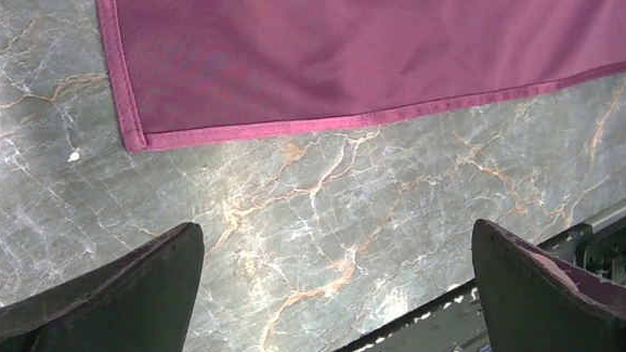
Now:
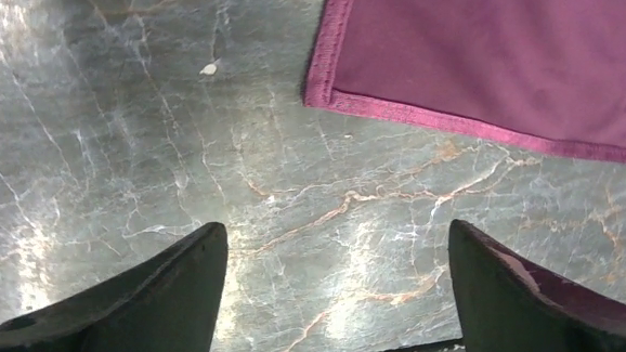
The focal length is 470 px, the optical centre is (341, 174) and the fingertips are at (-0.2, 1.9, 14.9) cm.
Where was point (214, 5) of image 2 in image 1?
[58, 112]
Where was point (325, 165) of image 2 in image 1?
[199, 196]
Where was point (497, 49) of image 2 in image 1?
[262, 63]
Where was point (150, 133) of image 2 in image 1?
[50, 218]
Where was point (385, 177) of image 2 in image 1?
[253, 189]
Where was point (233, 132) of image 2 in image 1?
[113, 196]
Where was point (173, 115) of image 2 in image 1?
[62, 198]
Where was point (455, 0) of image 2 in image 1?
[203, 40]
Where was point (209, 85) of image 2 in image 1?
[79, 167]
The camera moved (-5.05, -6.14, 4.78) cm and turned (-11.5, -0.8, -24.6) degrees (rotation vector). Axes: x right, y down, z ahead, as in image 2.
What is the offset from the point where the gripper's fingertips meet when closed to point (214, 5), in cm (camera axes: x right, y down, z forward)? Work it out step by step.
Same point in image 1: (58, 112)
Lens distortion: small
With the camera's turn undone = (58, 112) rotated by (11.5, 0.8, 24.6) degrees = (122, -106)
Disparity in y = -106 - 5 = -111 px
Pixels from centre = -106 - 174 = -280 px
Depth = (focal length * move down - pixels from centre * move ahead) / disparity = (470 * (-6.14) - (-280) * 4.78) / (-111) = (-2885.8 - (-1338.4)) / (-111) = -1547.4 / (-111) = 13.9 cm
Right of the camera = (x - centre x) * depth / focal length = (214 - 341) * 13.9 / 470 = -3.8 cm
Down from the camera = (y - centre y) * depth / focal length = (5 - 174) * 13.9 / 470 = -5.0 cm
From the fingertips = (right, down, depth) - fingertips = (-3.8, -5.0, 13.9) - (-0.2, 1.9, 14.9) = (-3.6, -6.9, -1.0) cm
Is that point where the fingertips would close? no
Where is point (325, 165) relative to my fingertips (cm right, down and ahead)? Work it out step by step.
Same point in image 1: (199, 196)
Lens distortion: small
With the camera's turn undone = (199, 196) rotated by (11.5, 0.8, 24.6) degrees = (227, 43)
Disparity in y = 43 - 165 = -122 px
Pixels from centre = 43 - 174 = -131 px
Depth = (focal length * move down - pixels from centre * move ahead) / disparity = (470 * (-6.14) - (-131) * 4.78) / (-122) = (-2885.8 - (-626.18)) / (-122) = -2259.62 / (-122) = 18.5 cm
Right of the camera = (x - centre x) * depth / focal length = (325 - 341) * 18.5 / 470 = -0.6 cm
Down from the camera = (y - centre y) * depth / focal length = (165 - 174) * 18.5 / 470 = -0.4 cm
From the fingertips = (right, down, depth) - fingertips = (-0.6, -0.4, 18.5) - (-0.2, 1.9, 14.9) = (-0.4, -2.3, 3.6) cm
Is that point where the fingertips would close? no
